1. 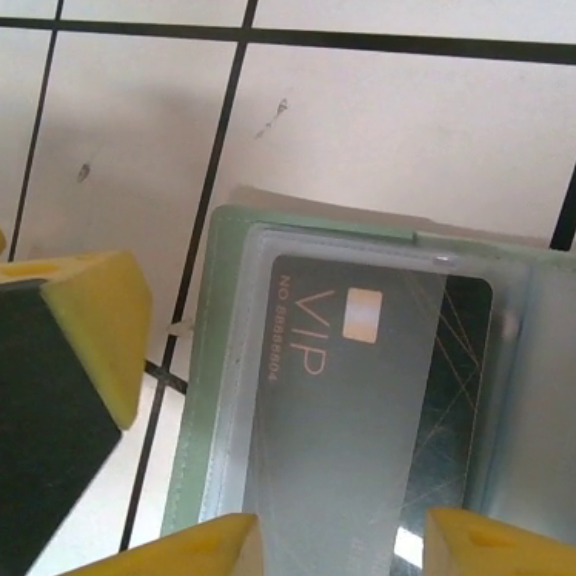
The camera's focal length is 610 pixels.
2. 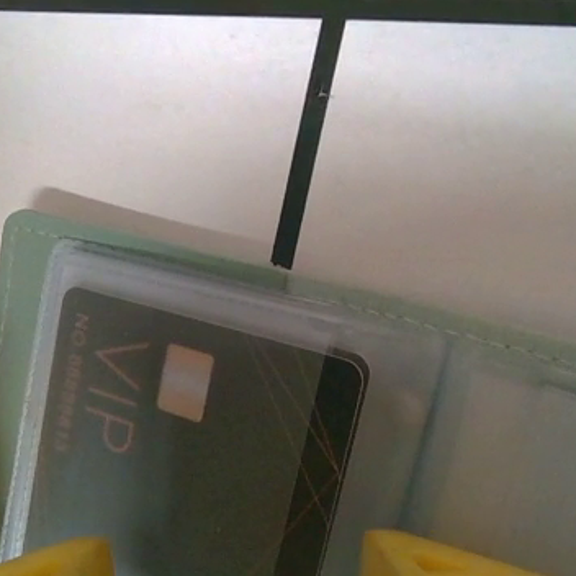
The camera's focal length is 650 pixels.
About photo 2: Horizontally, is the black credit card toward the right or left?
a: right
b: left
b
